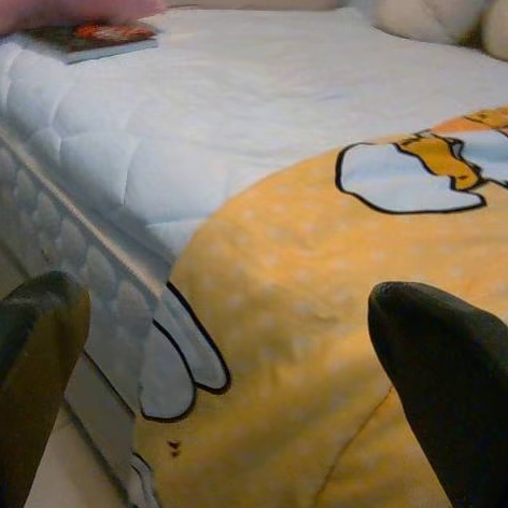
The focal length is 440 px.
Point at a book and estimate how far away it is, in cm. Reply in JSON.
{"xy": [87, 41], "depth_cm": 71.4}
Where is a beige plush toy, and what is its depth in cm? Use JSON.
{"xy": [492, 17], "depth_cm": 106.2}
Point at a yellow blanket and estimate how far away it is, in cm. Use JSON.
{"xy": [272, 410], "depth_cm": 28.5}
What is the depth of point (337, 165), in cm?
41.7
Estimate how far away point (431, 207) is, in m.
0.375
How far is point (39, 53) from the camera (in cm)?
67.9
